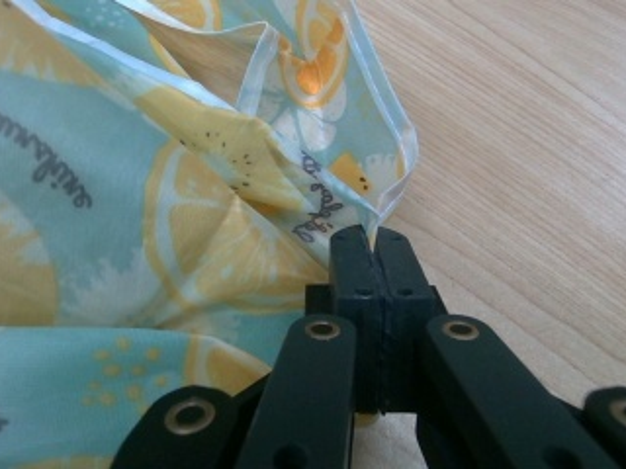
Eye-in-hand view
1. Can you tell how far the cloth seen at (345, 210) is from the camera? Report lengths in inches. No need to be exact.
4 inches.
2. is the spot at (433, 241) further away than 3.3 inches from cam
Yes.
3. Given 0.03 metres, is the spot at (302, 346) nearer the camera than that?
No.
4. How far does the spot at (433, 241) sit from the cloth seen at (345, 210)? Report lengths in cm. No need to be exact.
3 centimetres.
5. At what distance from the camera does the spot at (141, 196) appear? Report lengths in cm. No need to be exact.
10 centimetres.
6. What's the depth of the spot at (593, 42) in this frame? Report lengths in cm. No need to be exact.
16 centimetres.
